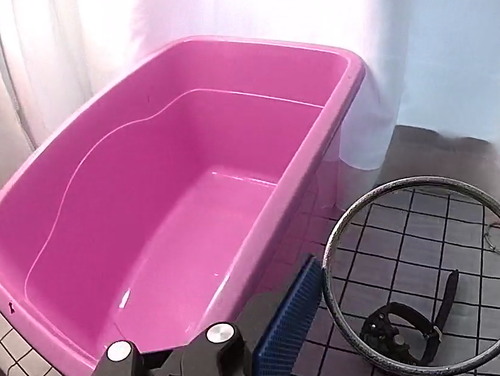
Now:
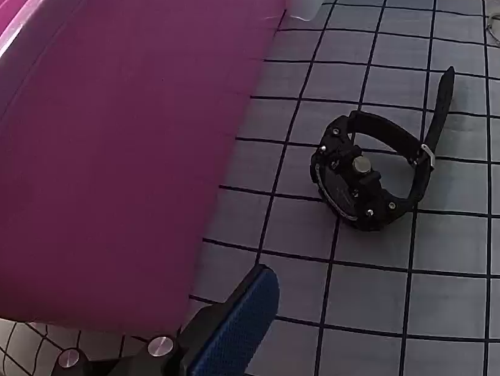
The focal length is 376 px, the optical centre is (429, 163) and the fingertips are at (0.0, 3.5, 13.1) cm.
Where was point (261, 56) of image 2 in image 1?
[319, 240]
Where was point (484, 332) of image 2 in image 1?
out of view
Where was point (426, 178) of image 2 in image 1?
[435, 348]
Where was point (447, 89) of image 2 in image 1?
[452, 285]
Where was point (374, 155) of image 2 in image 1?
[400, 328]
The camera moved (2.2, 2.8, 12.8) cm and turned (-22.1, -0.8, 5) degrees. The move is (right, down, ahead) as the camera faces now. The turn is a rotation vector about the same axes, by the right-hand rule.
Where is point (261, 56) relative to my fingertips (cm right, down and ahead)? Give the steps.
Same point in image 1: (319, 240)
Lens distortion: too large to triangulate
Depth ≈ 27.8 cm
Right of the camera ≈ -13.8 cm
Down from the camera ≈ -8.8 cm
Offset = (right, down, depth) - fingertips = (-13.8, -8.8, 27.8) - (0.0, 3.5, 13.1) = (-13.8, -12.3, 14.7) cm
Between the fingers? no
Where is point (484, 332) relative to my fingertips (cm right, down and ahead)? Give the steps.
Same point in image 1: out of view, so can't triangulate
Depth ≈ 20.2 cm
Right of the camera ≈ 3.2 cm
Down from the camera ≈ 9.8 cm
Offset = (right, down, depth) - fingertips = (3.2, 9.8, 20.2) - (0.0, 3.5, 13.1) = (3.2, 6.3, 7.1) cm
Between the fingers? no
